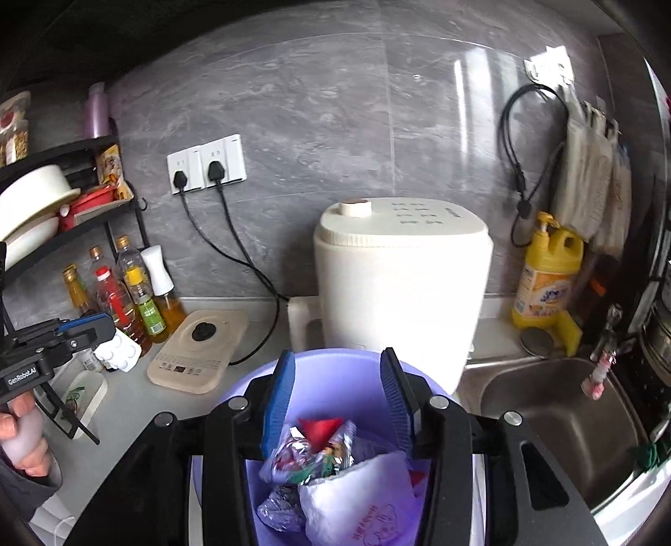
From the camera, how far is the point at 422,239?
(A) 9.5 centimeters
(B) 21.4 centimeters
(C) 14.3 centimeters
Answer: (B) 21.4 centimeters
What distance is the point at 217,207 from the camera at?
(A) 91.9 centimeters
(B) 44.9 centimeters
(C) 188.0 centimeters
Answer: (B) 44.9 centimeters
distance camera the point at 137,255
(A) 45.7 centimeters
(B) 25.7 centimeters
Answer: (A) 45.7 centimeters
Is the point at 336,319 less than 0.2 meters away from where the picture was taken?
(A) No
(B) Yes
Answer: (A) No
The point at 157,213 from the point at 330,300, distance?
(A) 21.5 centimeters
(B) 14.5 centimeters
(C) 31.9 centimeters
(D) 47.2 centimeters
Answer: (D) 47.2 centimeters
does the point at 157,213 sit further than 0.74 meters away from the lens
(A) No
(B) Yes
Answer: (A) No
